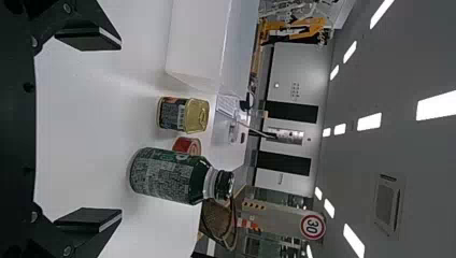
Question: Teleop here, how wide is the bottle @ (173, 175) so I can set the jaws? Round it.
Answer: 6 centimetres

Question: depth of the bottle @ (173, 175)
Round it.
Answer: 29 centimetres

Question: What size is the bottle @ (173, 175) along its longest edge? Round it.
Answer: 14 centimetres

